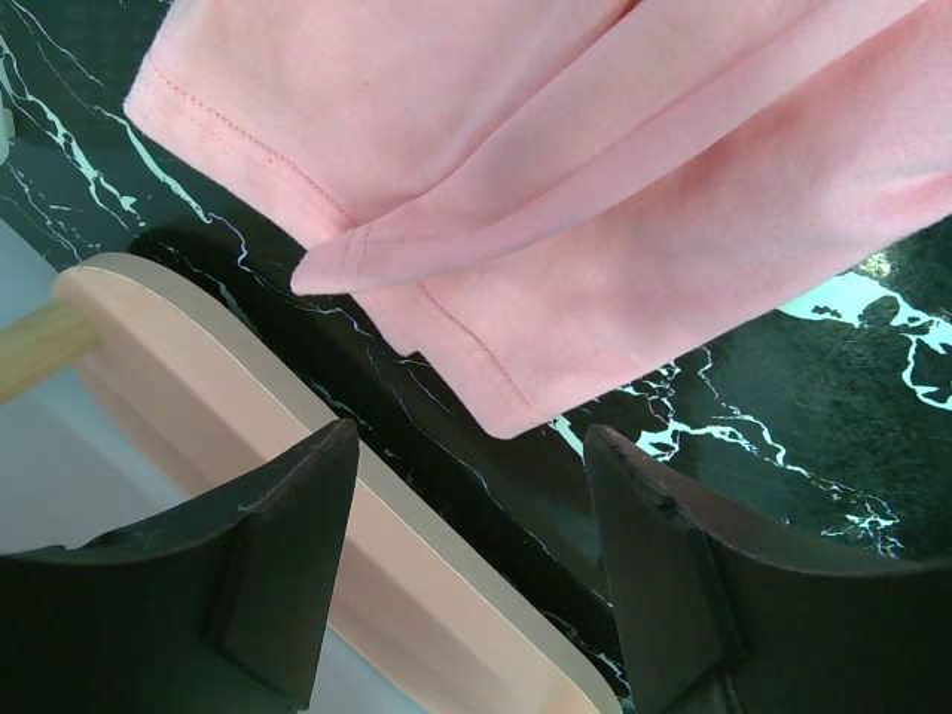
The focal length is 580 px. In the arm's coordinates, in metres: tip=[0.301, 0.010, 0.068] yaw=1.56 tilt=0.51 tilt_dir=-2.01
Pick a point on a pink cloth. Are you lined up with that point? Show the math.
Pink cloth: pixel (557, 192)
Spot straight below the gripper: (547, 333)
Offset right in the image ≈ 0.003 m
Offset up in the image ≈ 0.051 m
Image right, in the arm's axes = (cos(yaw), sin(yaw)) = (cos(1.56), sin(1.56)) = (0.011, 1.000)
Image up, in the arm's axes = (-sin(yaw), cos(yaw)) = (-1.000, 0.011)
Move = offset right × image right + offset up × image up = 0.003 × (0.011, 1.000) + 0.051 × (-1.000, 0.011) = (-0.051, 0.004) m
New position = tip + move = (0.301, 0.010) + (-0.051, 0.004) = (0.250, 0.014) m
Distance to move = √((-0.051)² + 0.004²) = 0.051 m
Lined up (within 0.02 m)? 0.051 ≥ 0.02, so no
